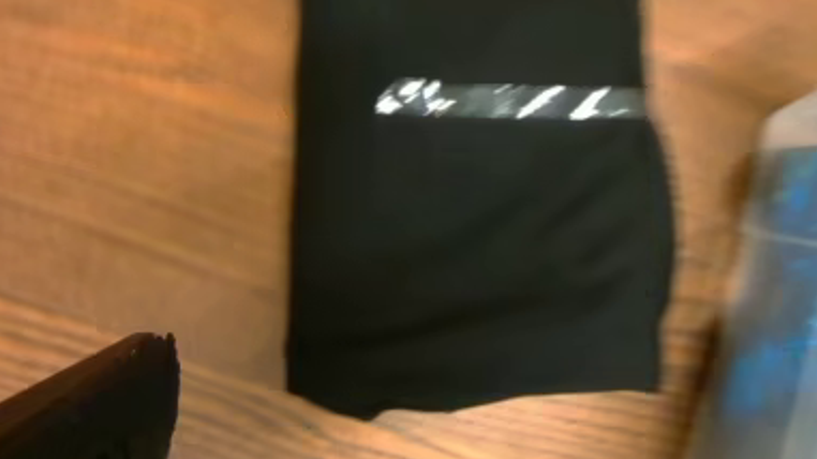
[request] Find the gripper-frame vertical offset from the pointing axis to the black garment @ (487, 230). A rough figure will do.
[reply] Down by 4 in
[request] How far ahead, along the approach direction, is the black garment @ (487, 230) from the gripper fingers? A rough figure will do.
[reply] 7 in
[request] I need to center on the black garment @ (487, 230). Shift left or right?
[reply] Left
